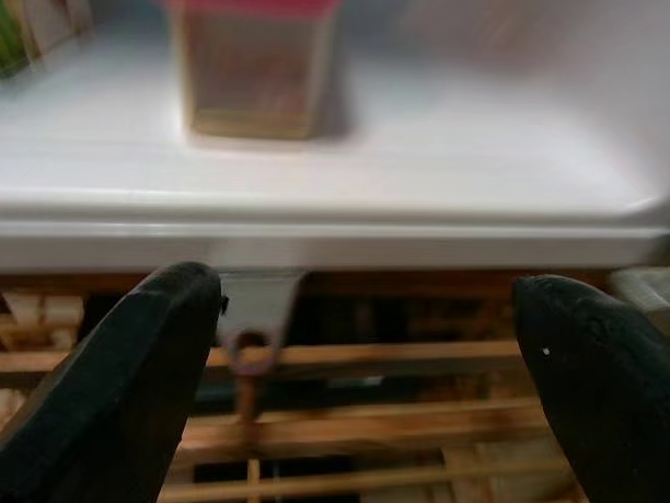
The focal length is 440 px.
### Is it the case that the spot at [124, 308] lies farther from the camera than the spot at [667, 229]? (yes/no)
No.

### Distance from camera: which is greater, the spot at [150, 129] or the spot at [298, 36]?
The spot at [150, 129].

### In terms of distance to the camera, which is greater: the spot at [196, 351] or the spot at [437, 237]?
The spot at [437, 237].

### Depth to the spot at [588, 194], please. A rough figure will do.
18 centimeters.

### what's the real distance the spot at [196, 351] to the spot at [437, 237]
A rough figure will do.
11 centimeters.

